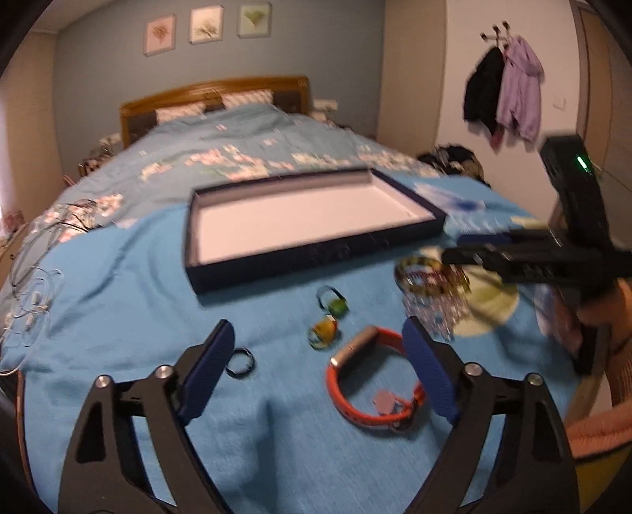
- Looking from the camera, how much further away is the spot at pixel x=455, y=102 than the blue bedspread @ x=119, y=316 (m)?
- Approximately 1.260 m
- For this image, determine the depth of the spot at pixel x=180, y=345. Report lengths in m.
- Approximately 0.152 m
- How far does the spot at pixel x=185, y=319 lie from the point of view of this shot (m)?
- Approximately 0.173 m
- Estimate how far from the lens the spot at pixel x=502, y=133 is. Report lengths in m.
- Approximately 1.129 m
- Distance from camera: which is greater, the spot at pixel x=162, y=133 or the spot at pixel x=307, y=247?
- The spot at pixel x=162, y=133
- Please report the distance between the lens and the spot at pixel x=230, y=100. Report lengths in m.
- Approximately 1.663 m
